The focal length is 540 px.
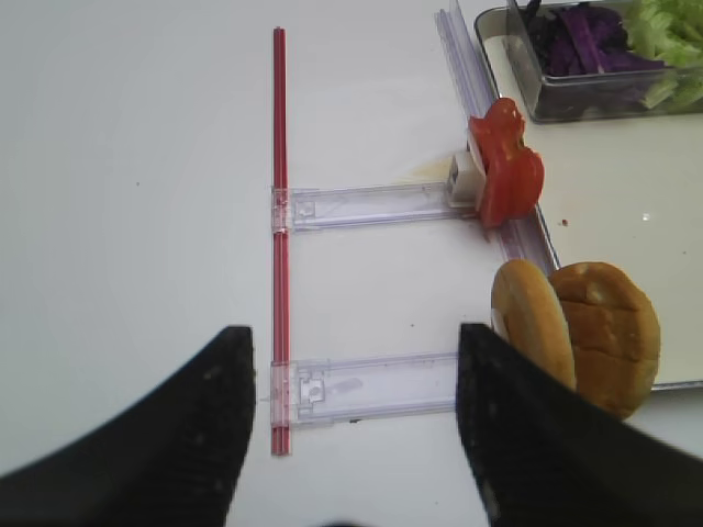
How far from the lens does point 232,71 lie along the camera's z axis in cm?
49.9

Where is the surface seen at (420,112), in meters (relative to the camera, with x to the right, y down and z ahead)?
(0.058, -0.108, 0.465)

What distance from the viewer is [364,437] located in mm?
318

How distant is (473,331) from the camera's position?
0.11 meters

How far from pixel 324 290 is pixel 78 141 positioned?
0.25 meters

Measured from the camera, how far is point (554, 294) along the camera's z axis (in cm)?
25.9

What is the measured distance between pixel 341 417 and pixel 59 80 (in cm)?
40.2

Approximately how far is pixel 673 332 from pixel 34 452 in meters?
0.40

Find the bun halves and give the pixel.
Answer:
[577,335]

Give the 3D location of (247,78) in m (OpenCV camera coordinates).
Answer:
(-0.096, -0.146, 0.494)

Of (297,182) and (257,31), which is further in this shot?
(257,31)

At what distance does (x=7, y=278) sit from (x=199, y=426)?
1.219ft

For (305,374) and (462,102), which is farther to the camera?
(462,102)

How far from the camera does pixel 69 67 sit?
507mm

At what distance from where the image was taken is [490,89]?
46.7 cm

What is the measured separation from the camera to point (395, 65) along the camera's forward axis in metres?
0.50

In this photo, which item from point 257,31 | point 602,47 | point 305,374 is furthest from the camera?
point 257,31

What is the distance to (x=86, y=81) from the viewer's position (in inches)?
19.53
